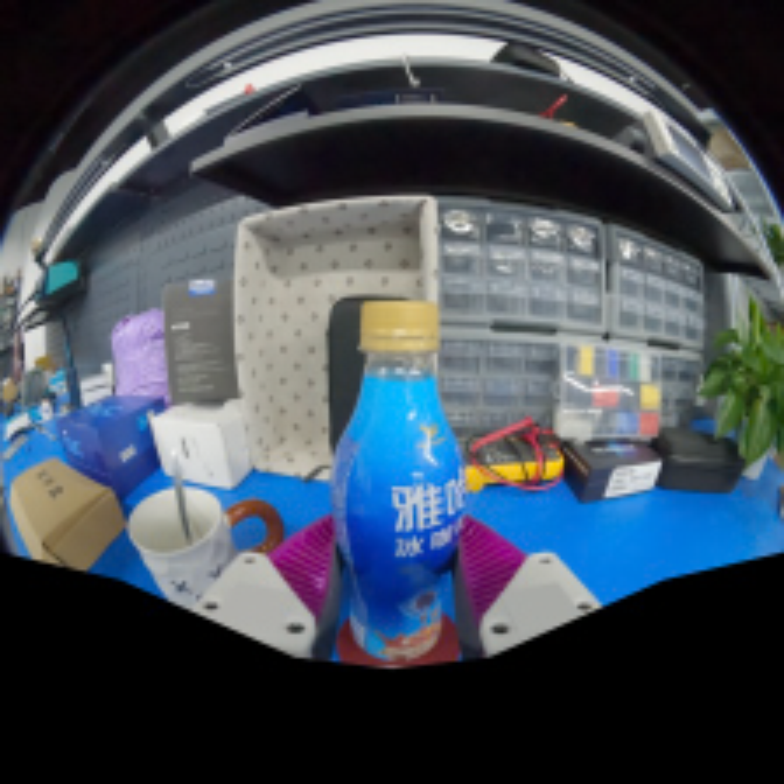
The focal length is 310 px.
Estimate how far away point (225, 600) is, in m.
0.063
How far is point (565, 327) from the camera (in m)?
0.393
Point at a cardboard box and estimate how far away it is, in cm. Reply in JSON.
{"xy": [211, 442], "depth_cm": 33.7}
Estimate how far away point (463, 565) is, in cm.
9.5
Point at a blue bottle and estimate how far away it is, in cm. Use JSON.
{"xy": [397, 474], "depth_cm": 9.3}
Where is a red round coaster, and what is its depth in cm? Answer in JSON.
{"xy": [446, 638], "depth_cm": 16.1}
